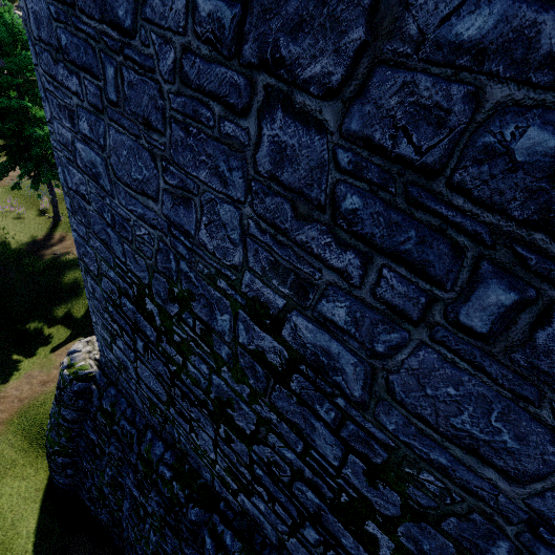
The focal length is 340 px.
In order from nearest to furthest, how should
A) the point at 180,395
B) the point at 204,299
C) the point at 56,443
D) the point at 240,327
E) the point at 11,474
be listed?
1. the point at 240,327
2. the point at 204,299
3. the point at 180,395
4. the point at 56,443
5. the point at 11,474

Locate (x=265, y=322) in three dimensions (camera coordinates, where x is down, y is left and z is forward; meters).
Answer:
(0.38, 0.09, 2.85)

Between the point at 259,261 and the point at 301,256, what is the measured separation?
1.47 feet

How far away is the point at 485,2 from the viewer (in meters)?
1.21

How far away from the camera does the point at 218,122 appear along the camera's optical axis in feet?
7.85

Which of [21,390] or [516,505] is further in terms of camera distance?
[21,390]

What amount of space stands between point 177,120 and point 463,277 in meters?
2.35

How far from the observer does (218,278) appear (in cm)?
311

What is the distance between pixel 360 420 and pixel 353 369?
1.48 ft

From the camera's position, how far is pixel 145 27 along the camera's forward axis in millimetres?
2579

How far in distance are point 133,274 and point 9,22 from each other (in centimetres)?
1722

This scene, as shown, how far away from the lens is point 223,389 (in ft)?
12.7

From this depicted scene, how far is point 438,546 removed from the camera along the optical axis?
7.73ft

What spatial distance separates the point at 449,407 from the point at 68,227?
23116 millimetres

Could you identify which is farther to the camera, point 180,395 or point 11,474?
point 11,474

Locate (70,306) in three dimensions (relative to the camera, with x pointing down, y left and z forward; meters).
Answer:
(1.39, 9.53, 16.21)

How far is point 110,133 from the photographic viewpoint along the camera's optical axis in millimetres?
3517

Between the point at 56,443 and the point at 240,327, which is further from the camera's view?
the point at 56,443

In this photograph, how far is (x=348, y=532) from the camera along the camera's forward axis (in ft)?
10.3

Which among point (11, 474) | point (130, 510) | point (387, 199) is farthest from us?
point (11, 474)

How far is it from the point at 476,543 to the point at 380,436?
0.88m

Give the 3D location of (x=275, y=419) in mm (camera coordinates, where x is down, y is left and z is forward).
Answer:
(1414, 14, 3312)

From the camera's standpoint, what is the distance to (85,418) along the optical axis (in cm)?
818
